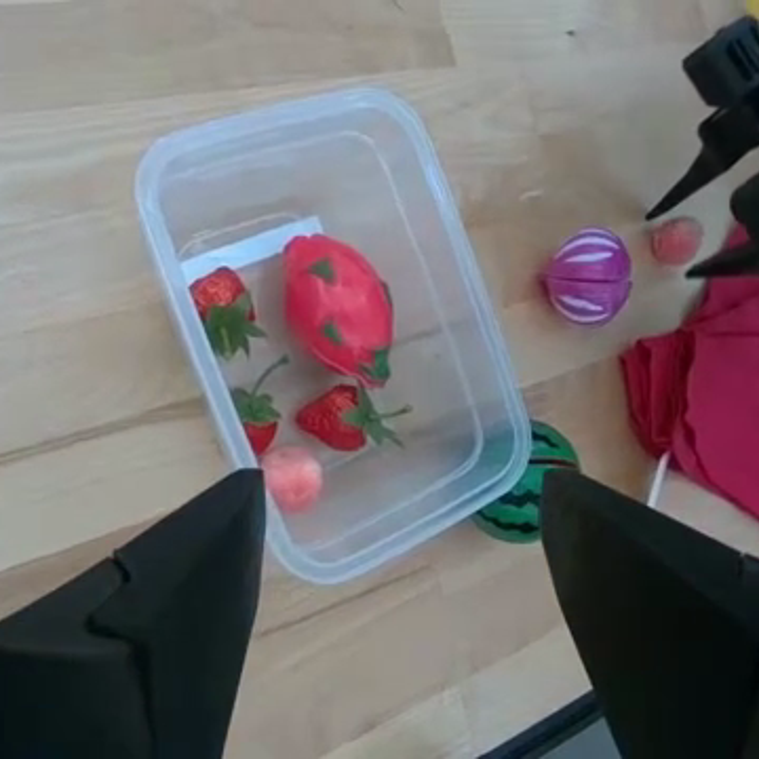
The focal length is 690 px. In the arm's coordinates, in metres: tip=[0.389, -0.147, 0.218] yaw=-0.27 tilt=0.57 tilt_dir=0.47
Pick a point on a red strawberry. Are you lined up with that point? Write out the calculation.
Red strawberry: at (338, 418)
Spot straight below the gripper: (163, 437)
Error right in the picture ≈ 0.073 m
Error up in the picture ≈ 0.008 m
Picture right, in the arm's axes = (cos(yaw), sin(yaw)) = (cos(-0.27), sin(-0.27)) = (0.964, -0.267)
Picture up, in the arm's axes = (-sin(yaw), cos(yaw)) = (0.267, 0.964)
Move = error right × picture right + error up × picture up = 0.073 × (0.964, -0.267) + 0.008 × (0.267, 0.964) = (0.073, -0.012) m
Goal = tip + move = (0.389, -0.147) + (0.073, -0.012) = (0.462, -0.159) m
Distance to move = √(0.073² + (-0.012)²) = 0.074 m
Lined up (within 0.02 m)? 0.074 ≥ 0.02, so no
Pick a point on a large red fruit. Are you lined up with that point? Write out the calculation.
Large red fruit: at (338, 302)
Spot straight below the gripper: (163, 437)
Error right in the picture ≈ 0.067 m
Error up in the picture ≈ 0.059 m
Picture right, in the arm's axes = (cos(yaw), sin(yaw)) = (cos(-0.27), sin(-0.27)) = (0.964, -0.267)
Picture up, in the arm's axes = (-sin(yaw), cos(yaw)) = (0.267, 0.964)
Move = error right × picture right + error up × picture up = 0.067 × (0.964, -0.267) + 0.059 × (0.267, 0.964) = (0.080, 0.039) m
Goal = tip + move = (0.389, -0.147) + (0.080, 0.039) = (0.469, -0.108) m
Distance to move = √(0.080² + 0.039²) = 0.089 m
Lined up (within 0.02 m)? 0.089 ≥ 0.02, so no
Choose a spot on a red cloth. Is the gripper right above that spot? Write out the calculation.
Red cloth: at (751, 397)
Spot straight below the gripper: (163, 437)
Error right in the picture ≈ 0.368 m
Error up in the picture ≈ 0.018 m
Picture right, in the arm's axes = (cos(yaw), sin(yaw)) = (cos(-0.27), sin(-0.27)) = (0.964, -0.267)
Picture up, in the arm's axes = (-sin(yaw), cos(yaw)) = (0.267, 0.964)
Move = error right × picture right + error up × picture up = 0.368 × (0.964, -0.267) + 0.018 × (0.267, 0.964) = (0.360, -0.081) m
Goal = tip + move = (0.389, -0.147) + (0.360, -0.081) = (0.749, -0.228) m
Distance to move = √(0.360² + (-0.081)²) = 0.369 m
Lined up (within 0.02 m)? 0.369 ≥ 0.02, so no
